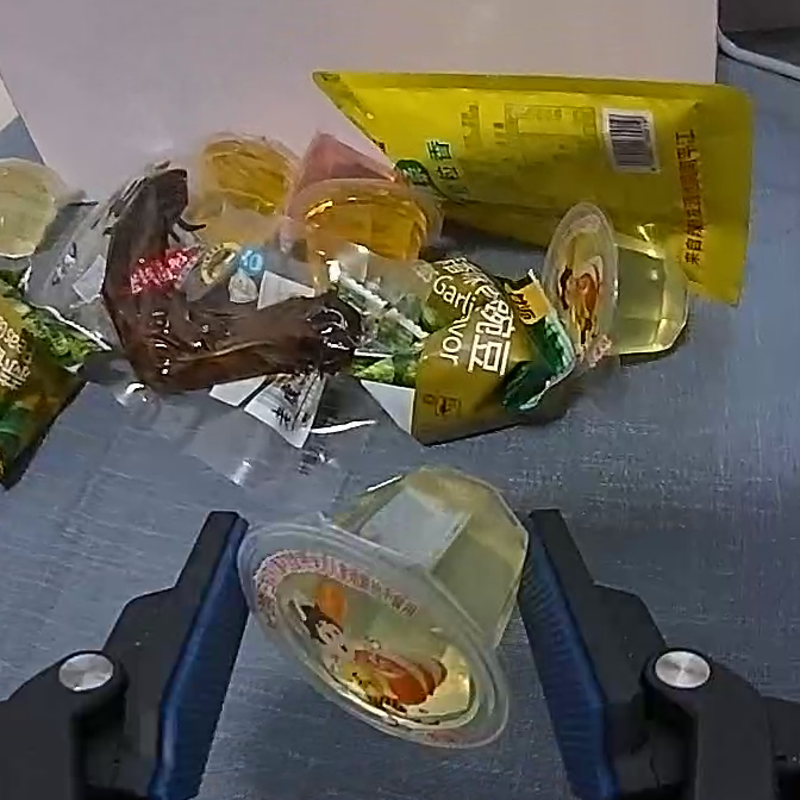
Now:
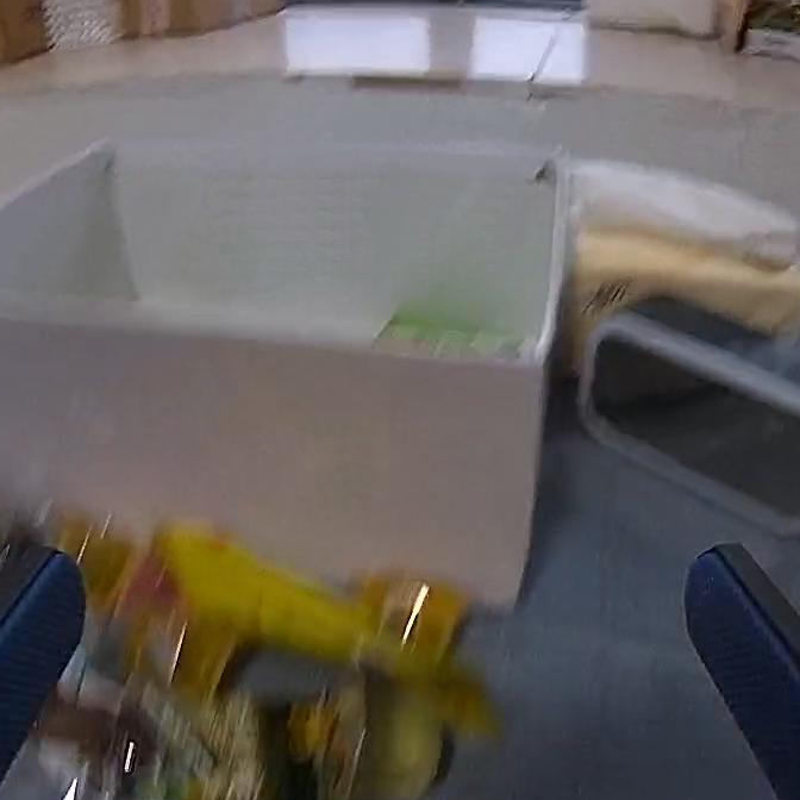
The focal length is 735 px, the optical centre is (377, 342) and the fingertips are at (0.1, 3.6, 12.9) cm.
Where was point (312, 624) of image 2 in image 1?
[522, 168]
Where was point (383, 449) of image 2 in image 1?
out of view
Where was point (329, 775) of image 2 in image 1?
[573, 321]
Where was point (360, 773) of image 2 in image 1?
[614, 301]
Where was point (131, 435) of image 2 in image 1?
[267, 46]
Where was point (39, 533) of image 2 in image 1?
[178, 177]
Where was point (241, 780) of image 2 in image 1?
[486, 317]
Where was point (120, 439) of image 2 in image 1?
[255, 56]
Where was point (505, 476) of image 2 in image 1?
out of view
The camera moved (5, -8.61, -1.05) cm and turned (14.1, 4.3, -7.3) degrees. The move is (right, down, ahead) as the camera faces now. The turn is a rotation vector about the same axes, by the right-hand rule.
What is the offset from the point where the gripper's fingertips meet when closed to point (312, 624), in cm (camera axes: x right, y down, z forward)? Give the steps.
In image 1: (522, 168)
Lens distortion: too large to triangulate
Depth by eye: about 19.6 cm
Right of the camera: about -1.8 cm
Down from the camera: about 7.9 cm
From the fingertips = (right, down, depth) - fingertips = (-1.8, 7.9, 19.6) - (0.1, 3.6, 12.9) = (-1.9, 4.3, 6.7) cm
Would the fingertips close on that exact spot? no
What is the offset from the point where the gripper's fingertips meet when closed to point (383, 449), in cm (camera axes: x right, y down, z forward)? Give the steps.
In image 1: out of view, so can't triangulate
Depth by eye: about 23.9 cm
Right of the camera = (x - centre x) * depth / focal length = (383 - 377) * 23.9 / 735 = 0.2 cm
Down from the camera = (y - centre y) * depth / focal length = (449 - 342) * 23.9 / 735 = 3.5 cm
From the fingertips = (right, down, depth) - fingertips = (0.2, 3.5, 23.9) - (0.1, 3.6, 12.9) = (0.1, -0.1, 11.0) cm
Would the fingertips close on that exact spot? no
